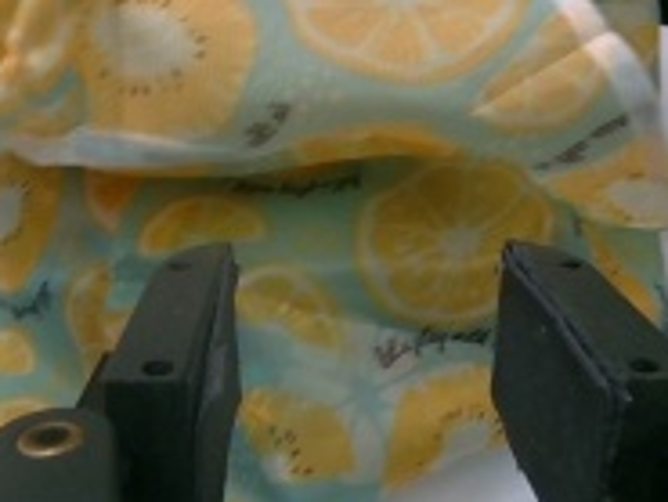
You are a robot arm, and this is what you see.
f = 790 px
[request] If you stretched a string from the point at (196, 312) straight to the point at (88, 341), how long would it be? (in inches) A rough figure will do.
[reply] 6 inches
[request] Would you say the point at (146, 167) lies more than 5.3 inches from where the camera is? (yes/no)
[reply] Yes
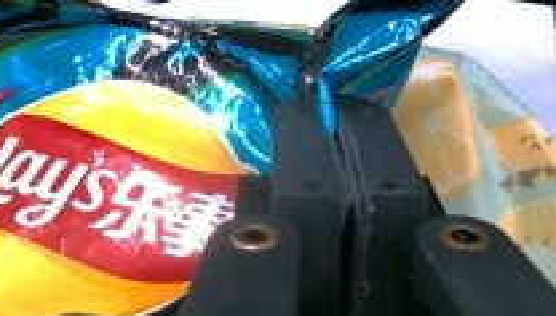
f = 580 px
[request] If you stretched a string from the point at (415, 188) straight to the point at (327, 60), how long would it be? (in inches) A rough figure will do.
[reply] 2 inches
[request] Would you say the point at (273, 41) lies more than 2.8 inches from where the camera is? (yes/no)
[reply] Yes
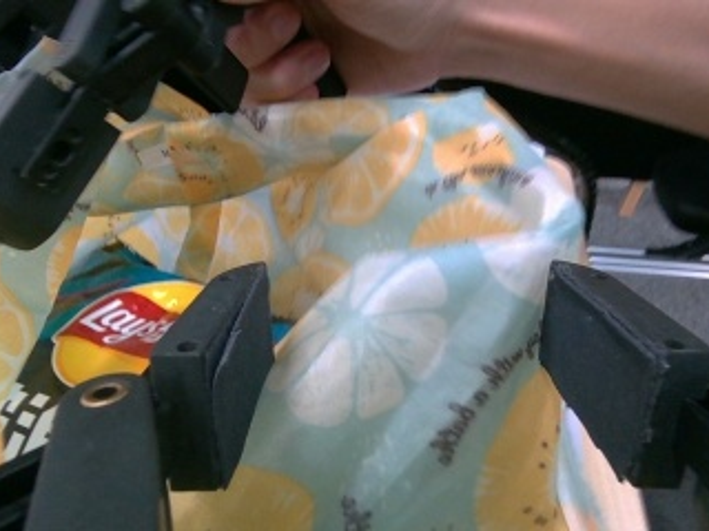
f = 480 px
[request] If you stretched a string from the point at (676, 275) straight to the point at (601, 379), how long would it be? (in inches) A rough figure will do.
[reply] 53 inches
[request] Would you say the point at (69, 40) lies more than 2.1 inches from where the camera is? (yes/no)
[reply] Yes
